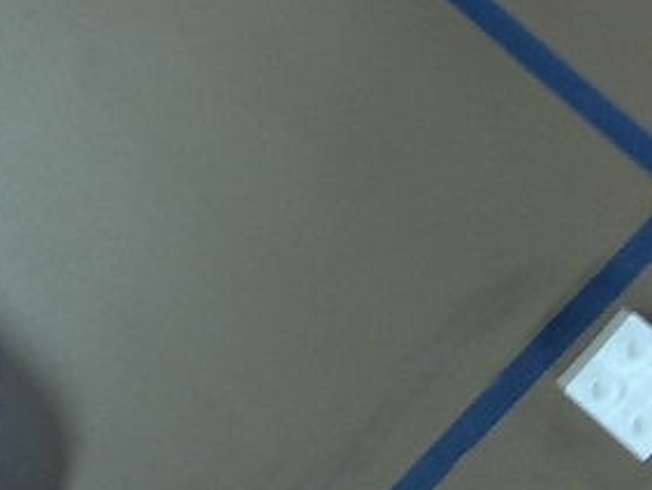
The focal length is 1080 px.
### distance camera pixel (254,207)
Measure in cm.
Close to 34.0 centimeters.

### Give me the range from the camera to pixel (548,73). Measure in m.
That's 0.338 meters.

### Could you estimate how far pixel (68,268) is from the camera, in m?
Pixel (68,268) sits about 0.342 meters away.

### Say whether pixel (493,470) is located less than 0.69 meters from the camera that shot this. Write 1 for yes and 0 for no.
1

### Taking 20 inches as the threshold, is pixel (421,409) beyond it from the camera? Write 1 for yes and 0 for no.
0

